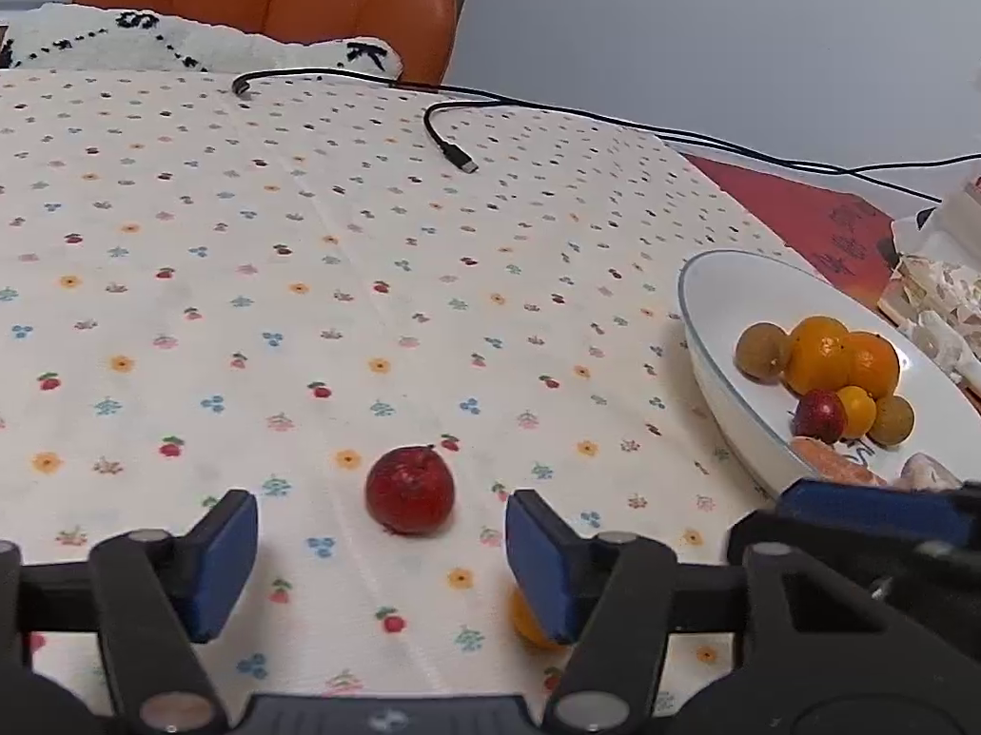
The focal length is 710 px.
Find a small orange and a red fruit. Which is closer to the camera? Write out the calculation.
Small orange: pixel (875, 365), depth: about 29.4 cm
Red fruit: pixel (410, 490), depth: about 18.9 cm
Comparison: 18.9 < 29.4
Closer: red fruit
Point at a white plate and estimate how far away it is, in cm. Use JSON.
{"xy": [727, 292], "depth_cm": 32.0}
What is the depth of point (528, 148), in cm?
49.8
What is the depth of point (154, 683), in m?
0.062
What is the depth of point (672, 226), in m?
0.449
